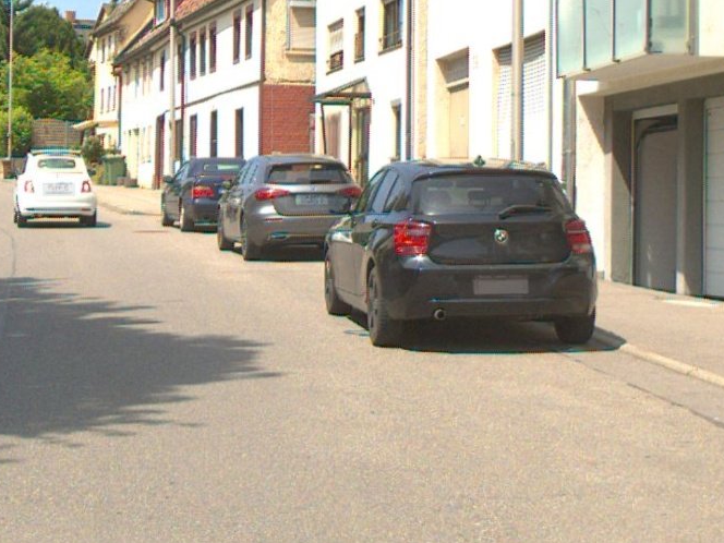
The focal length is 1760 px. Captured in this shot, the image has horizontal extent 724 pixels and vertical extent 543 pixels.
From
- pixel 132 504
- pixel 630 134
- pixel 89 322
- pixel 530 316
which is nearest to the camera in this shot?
pixel 132 504

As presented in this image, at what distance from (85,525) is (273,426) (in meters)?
2.72

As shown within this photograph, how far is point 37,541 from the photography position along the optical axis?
7.13 m

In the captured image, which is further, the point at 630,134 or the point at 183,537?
the point at 630,134

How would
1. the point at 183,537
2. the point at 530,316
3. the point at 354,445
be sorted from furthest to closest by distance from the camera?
the point at 530,316
the point at 354,445
the point at 183,537

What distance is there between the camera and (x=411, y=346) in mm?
14020

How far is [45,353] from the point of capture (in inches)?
539

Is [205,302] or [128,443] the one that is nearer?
[128,443]

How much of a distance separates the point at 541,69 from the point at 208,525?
19.5 metres

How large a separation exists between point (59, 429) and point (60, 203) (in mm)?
25055

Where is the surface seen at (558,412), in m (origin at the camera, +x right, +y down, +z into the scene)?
(1.16, 0.79, 10.64)

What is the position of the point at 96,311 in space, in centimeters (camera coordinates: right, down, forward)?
(-261, 38, 1727)

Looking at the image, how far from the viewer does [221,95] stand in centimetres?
4791

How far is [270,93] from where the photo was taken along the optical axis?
43.6 m

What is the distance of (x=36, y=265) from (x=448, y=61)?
1076 cm

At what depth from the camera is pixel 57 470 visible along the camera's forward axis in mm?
8687

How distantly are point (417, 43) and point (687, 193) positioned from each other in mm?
13198

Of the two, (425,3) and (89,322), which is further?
(425,3)

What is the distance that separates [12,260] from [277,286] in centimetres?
657

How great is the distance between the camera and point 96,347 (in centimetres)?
1414

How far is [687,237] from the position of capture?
2121cm

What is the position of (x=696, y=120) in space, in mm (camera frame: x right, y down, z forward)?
(3934, -1714, 21169)

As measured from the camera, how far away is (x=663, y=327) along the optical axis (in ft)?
50.5
